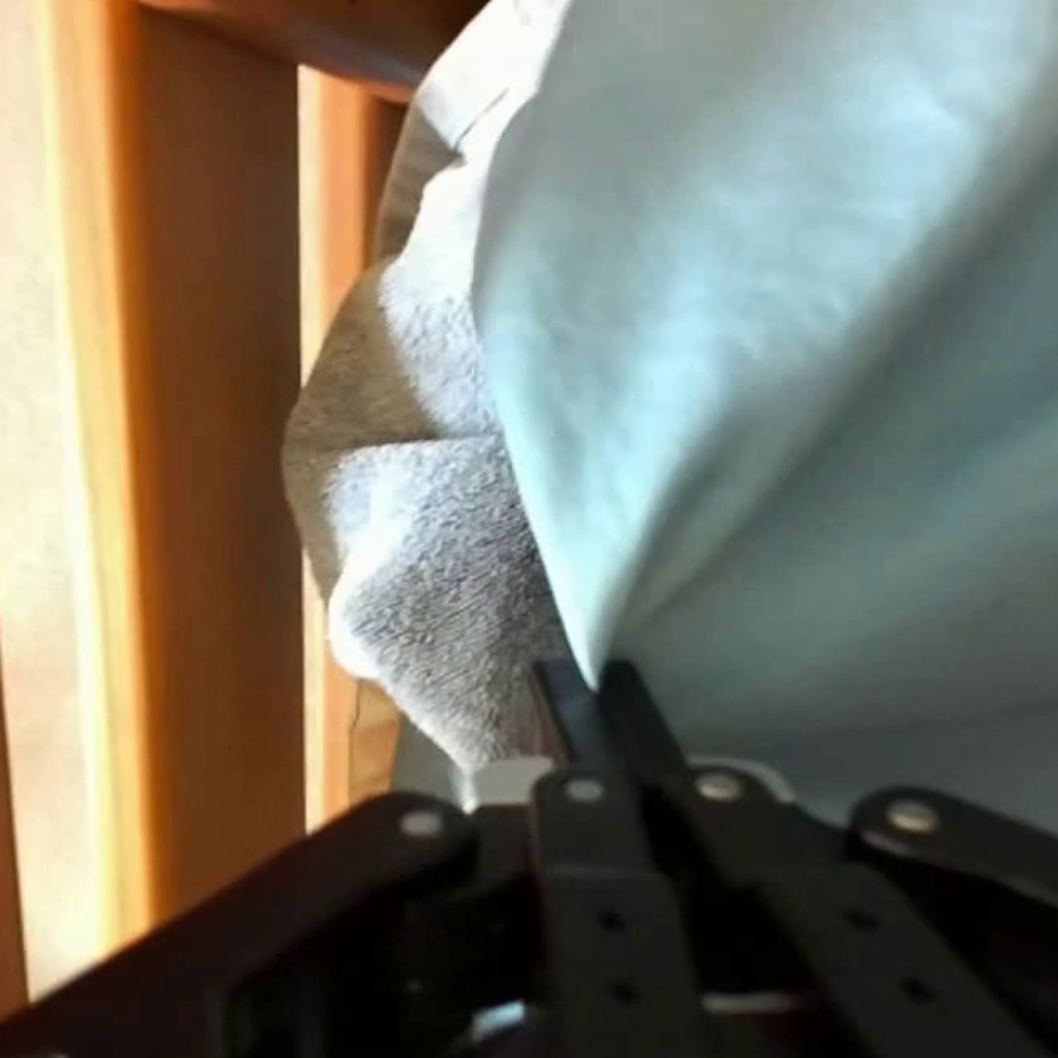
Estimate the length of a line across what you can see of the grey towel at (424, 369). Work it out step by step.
True span ≈ 20.3 cm
Edges: (424, 731), (425, 80)
Span in pixels = √((425 - 424)² + (731 - 80)²) = 651 px
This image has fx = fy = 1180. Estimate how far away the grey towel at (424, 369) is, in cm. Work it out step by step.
Distance from the camera = focal length × true span / span in pixels = 1180 × 20.3 / 651 = 36.8 cm
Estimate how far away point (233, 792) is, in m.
0.466
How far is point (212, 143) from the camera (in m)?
0.400
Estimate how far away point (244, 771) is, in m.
0.474
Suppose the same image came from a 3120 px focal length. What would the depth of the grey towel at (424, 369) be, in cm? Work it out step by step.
Distance from the camera = focal length × true span / span in pixels = 3120 × 20.3 / 651 = 97.3 cm
